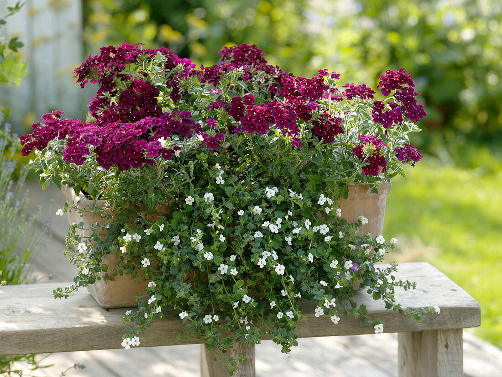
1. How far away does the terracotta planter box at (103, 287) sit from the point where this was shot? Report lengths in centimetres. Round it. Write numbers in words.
One hundred thirty-three centimetres
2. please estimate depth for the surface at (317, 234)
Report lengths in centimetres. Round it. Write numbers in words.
One hundred twenty-nine centimetres
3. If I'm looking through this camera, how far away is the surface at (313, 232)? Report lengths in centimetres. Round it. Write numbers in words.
One hundred twenty-seven centimetres
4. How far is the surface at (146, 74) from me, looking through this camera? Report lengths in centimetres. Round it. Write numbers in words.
One hundred thirty-four centimetres
